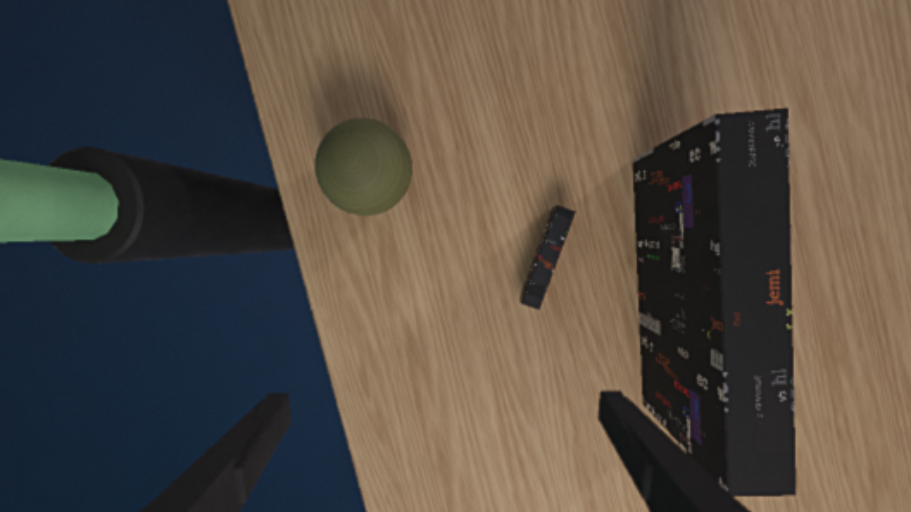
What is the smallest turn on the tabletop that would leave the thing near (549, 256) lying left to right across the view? 71 deg
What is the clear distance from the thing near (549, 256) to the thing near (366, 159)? 0.101 m
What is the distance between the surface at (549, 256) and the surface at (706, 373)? 0.125 m
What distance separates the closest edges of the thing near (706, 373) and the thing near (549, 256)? 0.046 m
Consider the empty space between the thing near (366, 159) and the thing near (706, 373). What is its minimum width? 0.157 m
